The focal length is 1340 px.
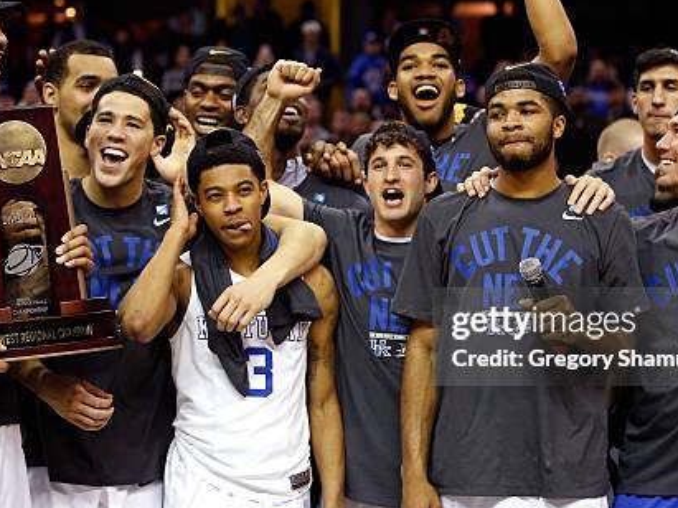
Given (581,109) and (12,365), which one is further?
(581,109)

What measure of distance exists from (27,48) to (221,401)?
14.0 meters

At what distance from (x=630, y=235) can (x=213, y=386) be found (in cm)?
150

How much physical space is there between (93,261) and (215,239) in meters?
0.44

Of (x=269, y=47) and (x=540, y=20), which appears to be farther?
(x=269, y=47)

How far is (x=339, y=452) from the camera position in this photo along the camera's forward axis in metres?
4.68

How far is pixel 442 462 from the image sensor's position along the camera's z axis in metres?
4.52

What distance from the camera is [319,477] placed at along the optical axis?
4.82m

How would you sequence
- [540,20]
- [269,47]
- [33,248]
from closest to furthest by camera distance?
[33,248] → [540,20] → [269,47]

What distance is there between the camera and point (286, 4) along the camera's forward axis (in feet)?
56.3

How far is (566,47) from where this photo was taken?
5193mm

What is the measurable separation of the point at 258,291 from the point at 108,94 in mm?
946

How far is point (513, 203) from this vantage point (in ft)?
15.0

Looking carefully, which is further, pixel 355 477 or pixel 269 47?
pixel 269 47

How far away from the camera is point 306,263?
4639 mm

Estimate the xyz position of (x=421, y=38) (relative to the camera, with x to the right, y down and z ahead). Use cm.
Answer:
(35, -91, 561)

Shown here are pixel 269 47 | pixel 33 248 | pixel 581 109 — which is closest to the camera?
pixel 33 248

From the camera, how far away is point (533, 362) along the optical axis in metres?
4.51

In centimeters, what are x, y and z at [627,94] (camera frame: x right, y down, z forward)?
(307, -169, 1417)

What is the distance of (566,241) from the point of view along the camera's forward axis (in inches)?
176

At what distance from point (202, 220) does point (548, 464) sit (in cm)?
143

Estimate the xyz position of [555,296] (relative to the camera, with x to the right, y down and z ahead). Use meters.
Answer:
(0.71, 0.14, 4.41)

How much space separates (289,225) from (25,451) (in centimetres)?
124
